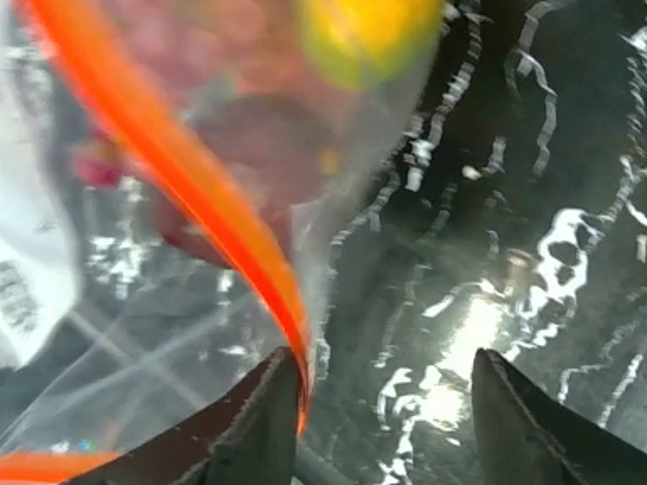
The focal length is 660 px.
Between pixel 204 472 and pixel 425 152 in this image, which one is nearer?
pixel 204 472

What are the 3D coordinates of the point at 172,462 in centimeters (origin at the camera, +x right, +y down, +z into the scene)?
(-1.9, 2.8, 8.5)

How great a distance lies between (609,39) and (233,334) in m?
0.281

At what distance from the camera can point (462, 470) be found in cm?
33.9

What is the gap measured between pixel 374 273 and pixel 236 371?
129mm

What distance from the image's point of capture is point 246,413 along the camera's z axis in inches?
4.08

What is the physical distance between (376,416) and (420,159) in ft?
0.482

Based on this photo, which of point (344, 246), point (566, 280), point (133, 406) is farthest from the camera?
point (133, 406)

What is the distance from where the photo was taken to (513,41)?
0.313 metres

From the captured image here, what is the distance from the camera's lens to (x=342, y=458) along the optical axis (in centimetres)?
38.7

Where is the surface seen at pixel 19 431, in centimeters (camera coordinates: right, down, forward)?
(-19.9, 12.5, 44.8)

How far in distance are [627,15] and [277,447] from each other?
0.833ft

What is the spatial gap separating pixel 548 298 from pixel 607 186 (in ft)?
0.196

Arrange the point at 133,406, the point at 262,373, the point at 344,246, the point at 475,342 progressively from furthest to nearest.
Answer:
the point at 133,406, the point at 344,246, the point at 475,342, the point at 262,373

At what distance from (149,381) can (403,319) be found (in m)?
0.218

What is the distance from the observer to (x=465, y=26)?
32.8cm

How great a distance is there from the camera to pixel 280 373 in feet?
0.424

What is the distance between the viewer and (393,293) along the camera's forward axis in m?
0.360

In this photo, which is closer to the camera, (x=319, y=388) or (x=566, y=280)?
(x=566, y=280)

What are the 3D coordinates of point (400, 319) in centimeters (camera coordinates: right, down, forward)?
(4.2, 4.2, 35.9)

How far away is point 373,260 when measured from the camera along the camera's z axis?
367mm

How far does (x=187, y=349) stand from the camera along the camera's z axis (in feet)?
1.512

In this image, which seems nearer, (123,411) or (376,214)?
(376,214)
